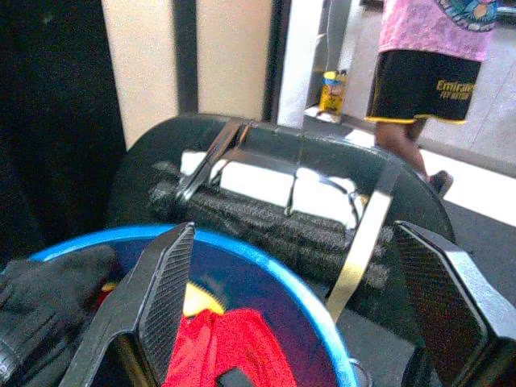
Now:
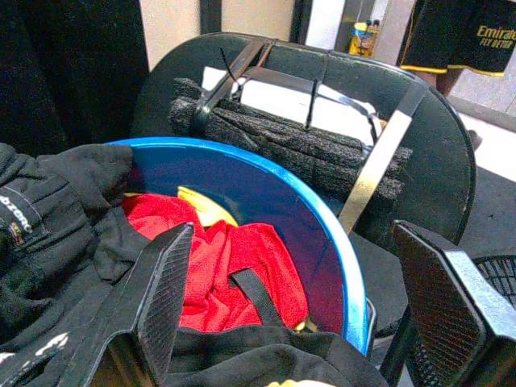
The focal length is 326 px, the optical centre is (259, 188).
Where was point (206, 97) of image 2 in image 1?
[185, 184]
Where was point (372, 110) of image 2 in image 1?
[352, 188]
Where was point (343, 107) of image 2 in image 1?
[323, 187]
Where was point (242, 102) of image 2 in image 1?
[221, 186]
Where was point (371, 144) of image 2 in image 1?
[354, 227]
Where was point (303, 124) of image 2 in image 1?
[284, 208]
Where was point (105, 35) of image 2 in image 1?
[80, 122]
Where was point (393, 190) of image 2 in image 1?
[380, 278]
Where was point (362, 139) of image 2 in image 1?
[344, 222]
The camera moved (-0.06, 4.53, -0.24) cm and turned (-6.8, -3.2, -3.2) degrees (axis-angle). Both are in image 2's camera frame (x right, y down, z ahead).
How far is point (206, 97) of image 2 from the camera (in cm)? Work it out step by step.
Match in image 1: (185, 184)
Lens distortion: small
With the camera's turn undone = (185, 184) rotated by (6.8, 3.2, 3.2) degrees = (205, 142)
Disparity in y = 142 − 97 = 45 px
Pixels from centre = 142 − 188 = -46 px
Depth = (focal length × move down − pixels from centre × move ahead) / disparity = (326 × 4.53 − (-46) × (-0.24)) / 45 = (1476.78 − 11.04) / 45 = 1465.74 / 45 = 32.6 cm
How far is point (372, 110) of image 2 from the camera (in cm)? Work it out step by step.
Match in image 1: (352, 188)
Lens distortion: small
With the camera's turn undone = (352, 188) rotated by (6.8, 3.2, 3.2) degrees = (374, 155)
Disparity in y = 155 − 110 = 45 px
Pixels from centre = 155 − 188 = -33 px
Depth = (focal length × move down − pixels from centre × move ahead) / disparity = (326 × 4.53 − (-33) × (-0.24)) / 45 = (1476.78 − 7.92) / 45 = 1468.86 / 45 = 32.6 cm
